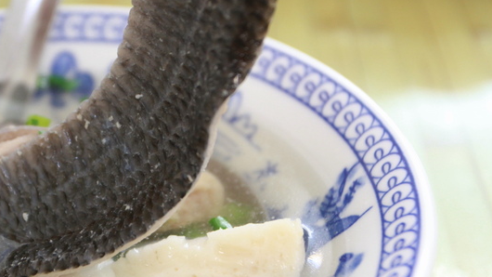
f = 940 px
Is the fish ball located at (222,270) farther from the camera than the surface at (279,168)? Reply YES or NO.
NO

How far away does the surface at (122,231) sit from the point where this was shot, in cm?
28cm

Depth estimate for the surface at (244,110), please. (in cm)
34cm

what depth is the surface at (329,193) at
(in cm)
30cm

